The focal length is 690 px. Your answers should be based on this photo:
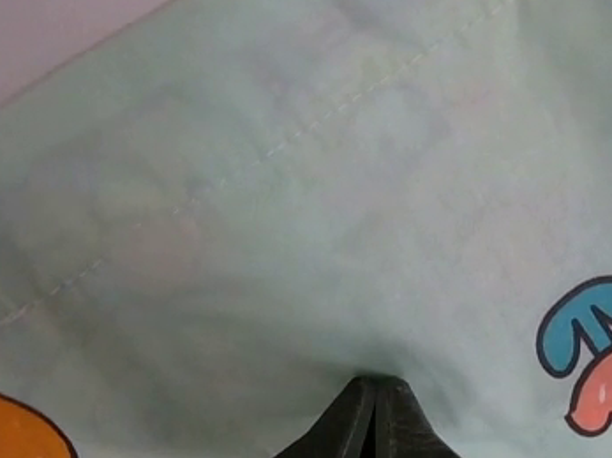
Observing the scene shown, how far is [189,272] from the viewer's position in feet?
0.44

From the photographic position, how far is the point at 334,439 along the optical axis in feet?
0.33

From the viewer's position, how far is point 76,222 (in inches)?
5.18

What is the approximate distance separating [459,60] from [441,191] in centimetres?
2.4

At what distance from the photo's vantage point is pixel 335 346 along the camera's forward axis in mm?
138

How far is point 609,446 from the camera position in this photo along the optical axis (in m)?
0.15

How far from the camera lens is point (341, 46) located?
12.6 cm

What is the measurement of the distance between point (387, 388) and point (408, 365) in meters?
0.01

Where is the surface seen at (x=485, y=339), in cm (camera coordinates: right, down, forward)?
(3.7, 2.3, 13.9)

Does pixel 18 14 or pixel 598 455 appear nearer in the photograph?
pixel 18 14

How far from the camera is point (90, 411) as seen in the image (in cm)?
14.0

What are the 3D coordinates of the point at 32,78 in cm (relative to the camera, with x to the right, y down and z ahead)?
(-4.5, -2.5, 12.6)

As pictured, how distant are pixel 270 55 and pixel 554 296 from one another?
73 millimetres

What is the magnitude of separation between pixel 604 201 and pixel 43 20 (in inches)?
4.17

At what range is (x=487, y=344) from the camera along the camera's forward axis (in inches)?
5.48

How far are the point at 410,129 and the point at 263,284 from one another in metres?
0.04

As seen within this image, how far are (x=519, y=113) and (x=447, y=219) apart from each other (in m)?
0.02

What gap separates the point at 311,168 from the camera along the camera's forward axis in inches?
5.13

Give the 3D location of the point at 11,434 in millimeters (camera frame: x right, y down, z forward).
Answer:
(-58, 41, 141)

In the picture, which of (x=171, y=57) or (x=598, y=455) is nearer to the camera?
(x=171, y=57)

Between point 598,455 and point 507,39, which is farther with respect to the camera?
point 598,455
